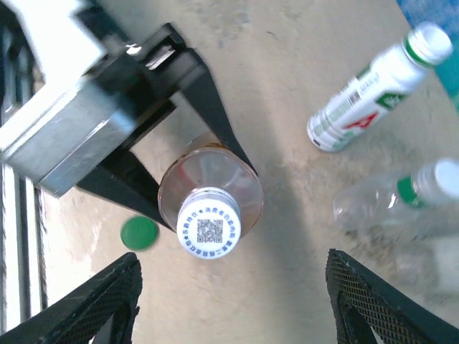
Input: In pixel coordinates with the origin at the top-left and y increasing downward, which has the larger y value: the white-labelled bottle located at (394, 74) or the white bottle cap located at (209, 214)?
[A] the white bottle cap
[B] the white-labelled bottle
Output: A
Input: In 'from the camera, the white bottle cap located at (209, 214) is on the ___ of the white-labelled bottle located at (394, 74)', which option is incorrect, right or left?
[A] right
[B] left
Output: A
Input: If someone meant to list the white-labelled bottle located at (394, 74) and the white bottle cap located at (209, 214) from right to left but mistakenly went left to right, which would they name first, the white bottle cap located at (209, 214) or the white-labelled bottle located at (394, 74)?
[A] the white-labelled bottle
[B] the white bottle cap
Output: B
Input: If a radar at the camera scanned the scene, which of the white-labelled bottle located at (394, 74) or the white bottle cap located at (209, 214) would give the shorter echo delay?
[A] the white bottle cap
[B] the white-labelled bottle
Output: A
